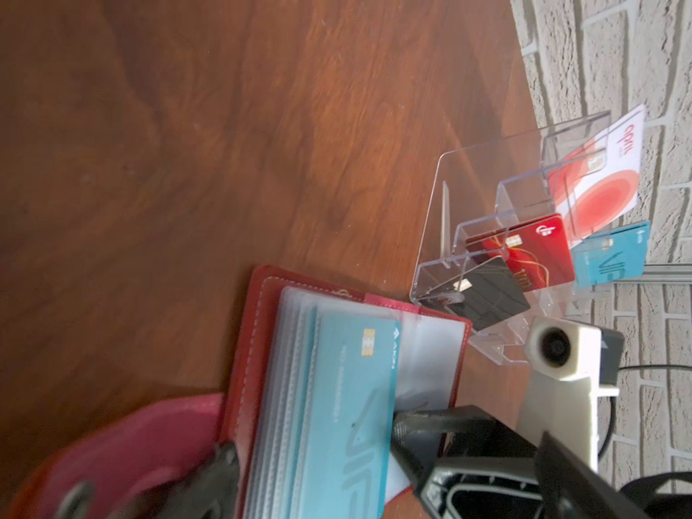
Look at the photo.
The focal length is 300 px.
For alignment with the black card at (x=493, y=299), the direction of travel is right.
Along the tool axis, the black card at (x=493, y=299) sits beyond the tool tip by 115 millimeters.
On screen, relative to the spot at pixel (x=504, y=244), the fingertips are lower.
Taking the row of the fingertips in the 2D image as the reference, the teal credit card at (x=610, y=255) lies above it.
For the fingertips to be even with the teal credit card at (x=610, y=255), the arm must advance 179 millimeters.
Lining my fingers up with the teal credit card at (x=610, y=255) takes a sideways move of 196 millimeters to the right.
